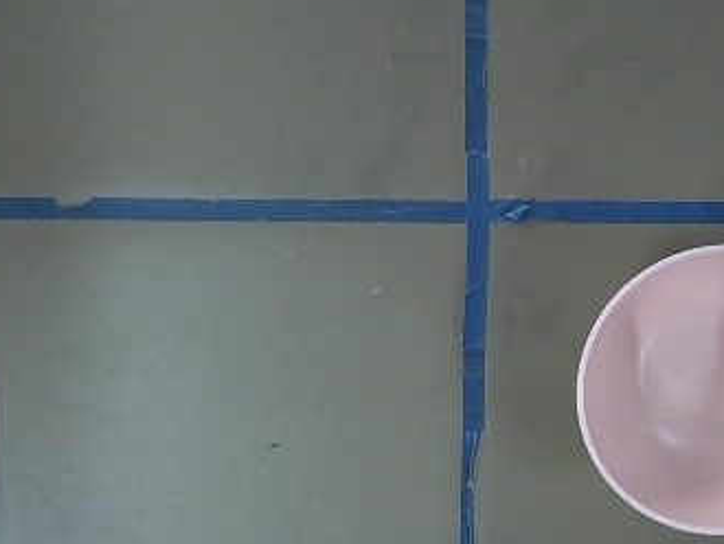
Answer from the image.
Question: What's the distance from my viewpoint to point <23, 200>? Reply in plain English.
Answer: Around 473 mm.

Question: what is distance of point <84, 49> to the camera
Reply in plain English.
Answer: Looks like 465 mm.

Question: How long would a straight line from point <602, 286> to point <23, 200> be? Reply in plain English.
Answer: Straight line: 261 mm.

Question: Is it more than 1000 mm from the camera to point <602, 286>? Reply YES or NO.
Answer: NO

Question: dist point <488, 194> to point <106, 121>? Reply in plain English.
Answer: About 171 mm.

